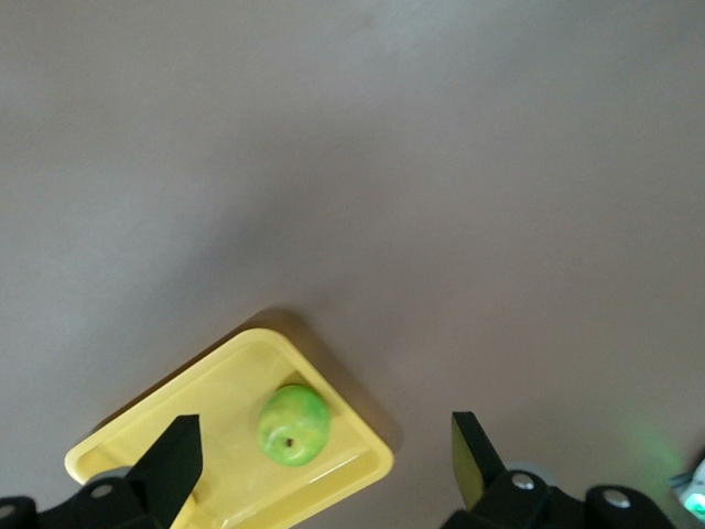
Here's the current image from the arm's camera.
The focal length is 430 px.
What distance is the tray at <353, 467> from the camera at? Around 55.7 cm.
Distance of pixel <638, 127> from the lens? Maybe 40.0 cm.
what is distance of pixel <301, 152> to the camera It's about 40.1 cm away.
Which one is closer up, pixel <332, 447> or pixel <643, 151>? It looks like pixel <643, 151> is nearer.
distance from camera to pixel <604, 158>? Around 41.0 cm.
So how far away from us is pixel <196, 132> in this picture? I'd say 39.1 cm.
